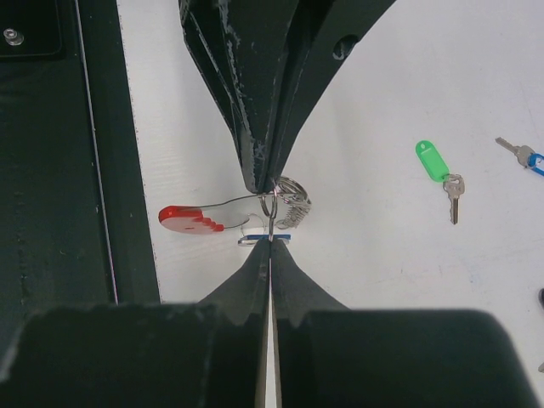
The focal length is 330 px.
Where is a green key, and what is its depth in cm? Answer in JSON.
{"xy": [429, 156], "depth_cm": 34.7}
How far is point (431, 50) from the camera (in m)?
0.379
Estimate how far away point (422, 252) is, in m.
0.331
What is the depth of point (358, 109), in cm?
34.6
